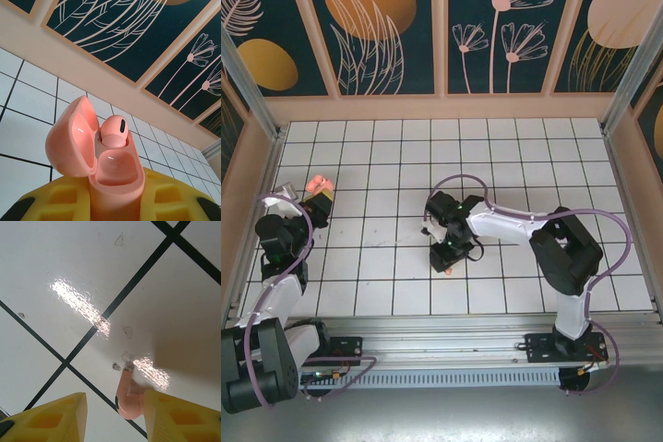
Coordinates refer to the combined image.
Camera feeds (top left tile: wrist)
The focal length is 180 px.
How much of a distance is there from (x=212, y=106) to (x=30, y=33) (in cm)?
70.6

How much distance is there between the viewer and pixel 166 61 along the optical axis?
0.56 m

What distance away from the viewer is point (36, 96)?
0.41m

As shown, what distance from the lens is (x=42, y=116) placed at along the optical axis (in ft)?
1.25

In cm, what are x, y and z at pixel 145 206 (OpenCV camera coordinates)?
(1.2, 3.2, 6.0)

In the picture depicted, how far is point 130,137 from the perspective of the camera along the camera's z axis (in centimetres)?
8.9

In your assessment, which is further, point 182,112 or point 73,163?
point 182,112

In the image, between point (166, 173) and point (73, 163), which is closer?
point (73, 163)

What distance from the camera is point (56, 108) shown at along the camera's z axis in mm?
427

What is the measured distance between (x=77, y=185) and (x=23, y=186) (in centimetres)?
23.2

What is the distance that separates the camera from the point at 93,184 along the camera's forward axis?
2.59 inches

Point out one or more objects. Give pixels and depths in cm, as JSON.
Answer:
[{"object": "seated earbud", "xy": [113, 132], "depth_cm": 8.6}, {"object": "charging case", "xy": [111, 172], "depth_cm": 7.3}, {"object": "dark floral wall panels", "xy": [114, 27], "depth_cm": 47.3}, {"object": "table", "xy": [8, 129], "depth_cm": 30.8}]

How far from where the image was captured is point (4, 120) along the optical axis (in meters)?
0.32

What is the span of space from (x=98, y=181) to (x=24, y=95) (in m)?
0.37

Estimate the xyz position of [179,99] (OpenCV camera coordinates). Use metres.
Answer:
(0.260, -0.039, 0.682)

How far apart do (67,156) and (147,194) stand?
0.03m

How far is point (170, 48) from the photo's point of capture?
53.8 cm
